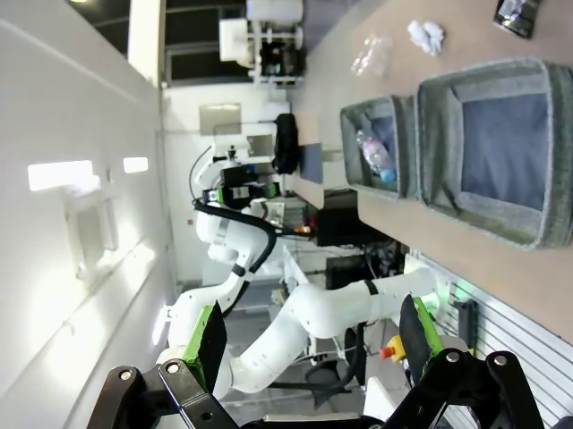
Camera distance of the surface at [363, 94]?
88.9 cm, roughly.

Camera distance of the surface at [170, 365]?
10.1 cm, roughly.

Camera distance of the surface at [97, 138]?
271.3 cm, roughly.

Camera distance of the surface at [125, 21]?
398.3 cm, roughly.

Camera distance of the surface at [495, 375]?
7.7 cm, roughly.

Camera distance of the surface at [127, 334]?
295.5 cm, roughly.

